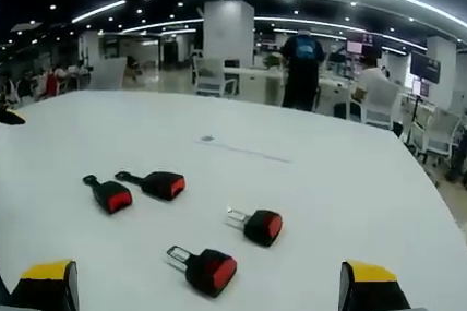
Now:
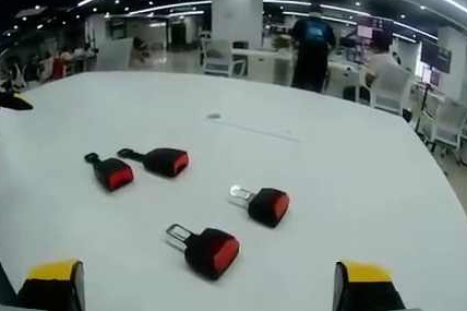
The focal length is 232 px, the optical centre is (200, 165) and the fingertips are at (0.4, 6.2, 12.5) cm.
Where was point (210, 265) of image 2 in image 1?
[209, 284]
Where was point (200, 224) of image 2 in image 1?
[198, 245]
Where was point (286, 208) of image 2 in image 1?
[280, 228]
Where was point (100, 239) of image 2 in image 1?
[101, 260]
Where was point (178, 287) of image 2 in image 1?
[177, 306]
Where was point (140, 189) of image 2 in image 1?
[138, 211]
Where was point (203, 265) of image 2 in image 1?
[202, 284]
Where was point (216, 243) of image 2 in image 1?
[215, 263]
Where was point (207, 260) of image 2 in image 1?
[206, 279]
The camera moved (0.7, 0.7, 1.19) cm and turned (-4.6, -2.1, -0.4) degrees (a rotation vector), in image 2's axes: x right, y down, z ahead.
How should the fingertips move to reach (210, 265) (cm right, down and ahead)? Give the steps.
Match in image 1: (209, 284)
Lens distortion: too large to triangulate
Depth by eye ≈ 22.6 cm
Right of the camera ≈ 1.1 cm
Down from the camera ≈ 10.5 cm
Offset = (right, down, depth) - fingertips = (1.1, 10.5, 22.6) - (0.4, 6.2, 12.5) = (0.7, 4.3, 10.1) cm
Between the fingers? no
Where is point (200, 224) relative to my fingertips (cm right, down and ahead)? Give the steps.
Match in image 1: (198, 245)
Lens distortion: small
Corrected for the turn = (198, 245) rotated by (4.6, 2.1, 0.4) degrees = (206, 225)
Shift in x = 206 - 200 = 6 px, too small to triangulate
Depth by eye ≈ 30.4 cm
Right of the camera ≈ 0.0 cm
Down from the camera ≈ 7.9 cm
Offset = (right, down, depth) - fingertips = (0.0, 7.9, 30.4) - (0.4, 6.2, 12.5) = (-0.4, 1.7, 17.9) cm
Between the fingers? no
